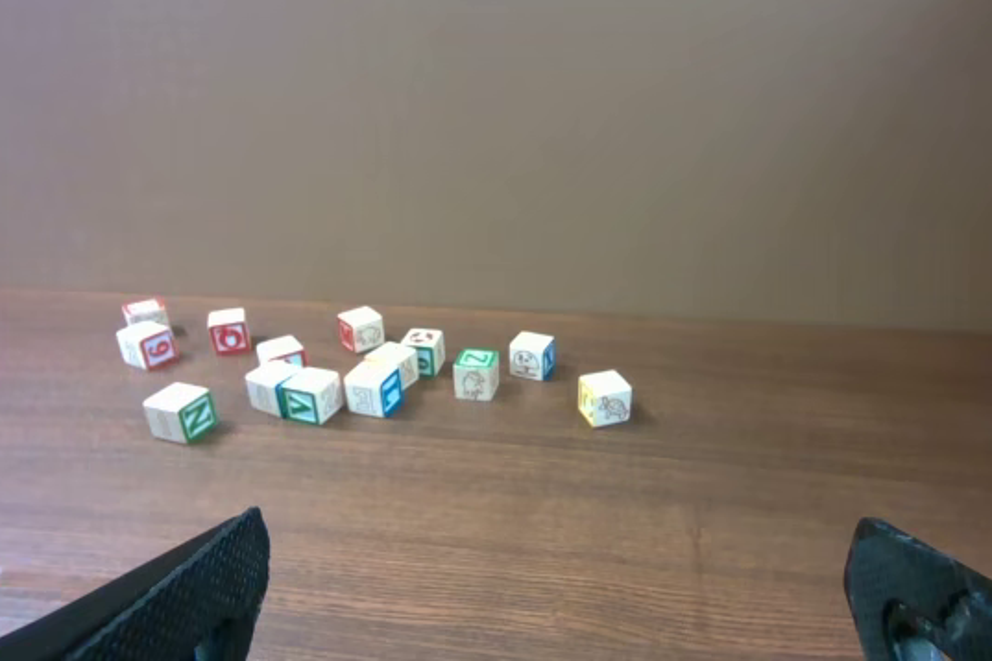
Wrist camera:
Q1. How much farther forward along the tool axis is the small pale cube at (180, 408) than the fingertips?
(A) 19 cm
(B) 27 cm
A1. B

Q2. Left or right: where is the small pale cube at (180, 408) relative to the jaws?
(A) right
(B) left
A2. B

